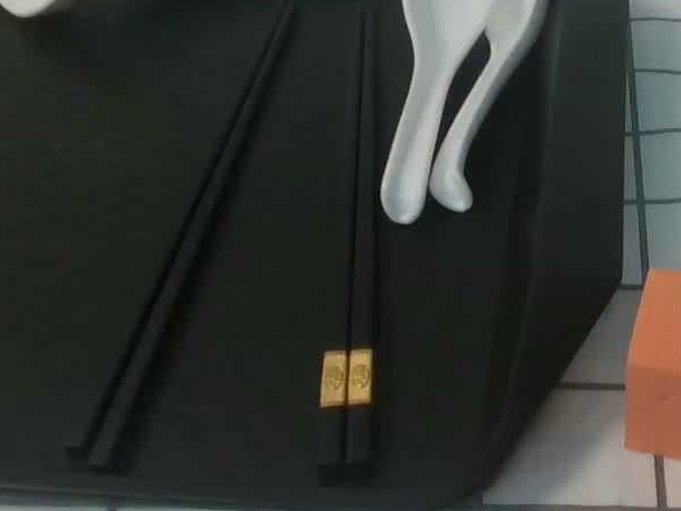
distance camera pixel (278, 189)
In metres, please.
0.37
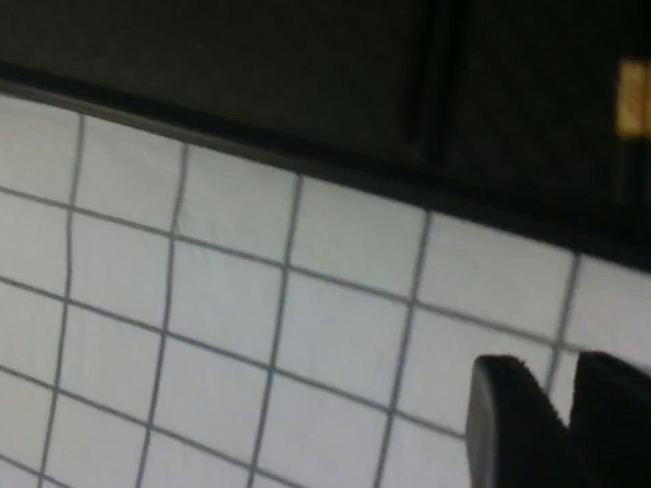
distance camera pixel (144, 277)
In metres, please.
0.27
